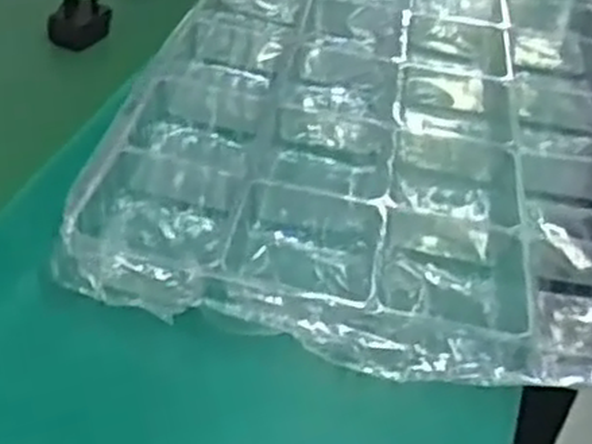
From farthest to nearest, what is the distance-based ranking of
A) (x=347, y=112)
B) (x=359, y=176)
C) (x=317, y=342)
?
(x=347, y=112) > (x=359, y=176) > (x=317, y=342)

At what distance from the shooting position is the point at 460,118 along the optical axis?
736 millimetres

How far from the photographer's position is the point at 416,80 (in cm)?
77.3

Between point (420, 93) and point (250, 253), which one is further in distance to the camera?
point (420, 93)

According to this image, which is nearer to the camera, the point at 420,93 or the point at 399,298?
the point at 399,298

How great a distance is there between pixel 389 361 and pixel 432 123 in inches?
11.58

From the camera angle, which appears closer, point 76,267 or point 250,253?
point 76,267

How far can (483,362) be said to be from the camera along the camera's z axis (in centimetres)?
52.9

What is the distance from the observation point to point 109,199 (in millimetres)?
579

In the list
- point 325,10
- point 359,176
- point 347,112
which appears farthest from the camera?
point 325,10

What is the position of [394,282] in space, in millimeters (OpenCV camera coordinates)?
(61, 37, 570)

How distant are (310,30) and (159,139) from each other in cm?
24.6

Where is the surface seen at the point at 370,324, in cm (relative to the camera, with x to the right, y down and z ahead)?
(4.1, 5.7, 51.3)

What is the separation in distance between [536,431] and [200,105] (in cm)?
53.4

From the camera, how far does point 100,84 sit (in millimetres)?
824

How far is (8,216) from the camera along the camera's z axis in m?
0.582

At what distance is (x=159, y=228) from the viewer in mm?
587

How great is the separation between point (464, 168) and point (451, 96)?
0.258ft

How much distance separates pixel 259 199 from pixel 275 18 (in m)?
0.302

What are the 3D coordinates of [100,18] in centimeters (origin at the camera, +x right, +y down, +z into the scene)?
(-17.2, -17.9, 78.1)

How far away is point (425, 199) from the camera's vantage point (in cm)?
70.1

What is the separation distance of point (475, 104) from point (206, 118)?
0.703 feet

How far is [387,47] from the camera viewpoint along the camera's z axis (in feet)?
2.643
